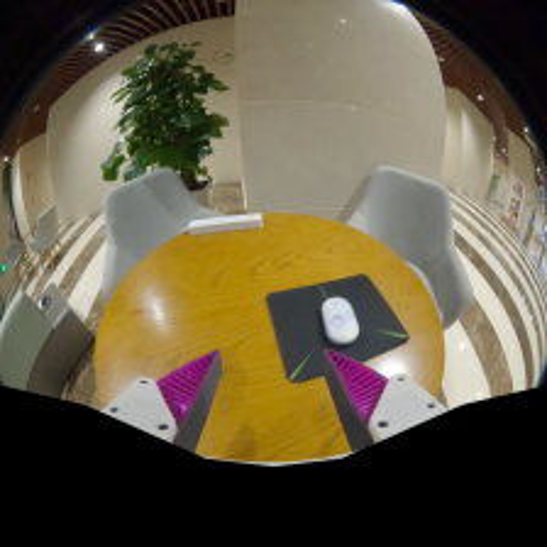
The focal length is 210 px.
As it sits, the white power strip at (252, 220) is 31mm tall.
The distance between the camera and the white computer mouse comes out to 360mm.
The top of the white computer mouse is 31mm above the tabletop.
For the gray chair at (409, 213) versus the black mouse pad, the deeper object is the gray chair.
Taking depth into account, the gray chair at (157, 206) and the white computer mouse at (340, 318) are 1141mm apart.
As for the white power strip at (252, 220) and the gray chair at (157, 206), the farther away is the gray chair.
